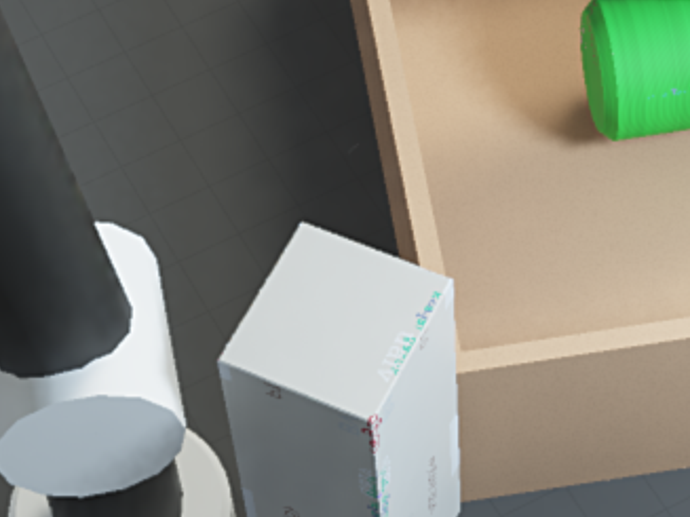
I want the one farther from the camera, the spot at pixel x=260, y=427 or the spot at pixel x=203, y=416.
spot at pixel x=203, y=416
Distance of the spot at pixel x=672, y=372 relative to the spot at pixel x=461, y=62 (metres)? Digits only.
0.283
From the camera's point of view, is the spot at pixel x=684, y=321 or the spot at pixel x=553, y=226 farther away?
spot at pixel x=553, y=226
How far does the spot at pixel x=672, y=372 lie from the point of view of this shot (metres)? Digits only.
1.091
depth from camera for the spot at pixel x=461, y=62
Answer in metres. Digits only.
1.310
